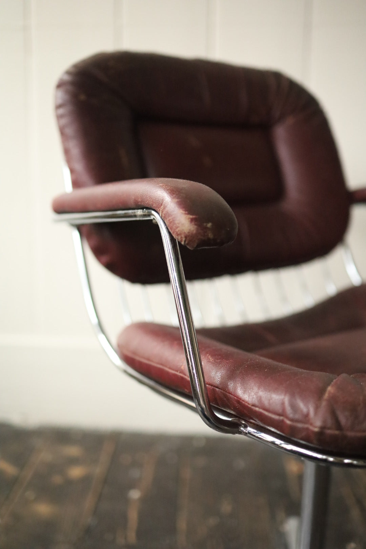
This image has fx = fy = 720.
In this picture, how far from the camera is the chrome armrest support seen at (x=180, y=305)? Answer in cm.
73.1
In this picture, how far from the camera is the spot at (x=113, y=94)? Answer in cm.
107.6
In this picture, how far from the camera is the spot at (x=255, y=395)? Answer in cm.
70.8
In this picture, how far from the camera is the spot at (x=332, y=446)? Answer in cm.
66.0
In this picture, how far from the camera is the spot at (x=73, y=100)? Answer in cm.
103.1
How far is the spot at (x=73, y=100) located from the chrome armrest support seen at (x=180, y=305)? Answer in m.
0.439
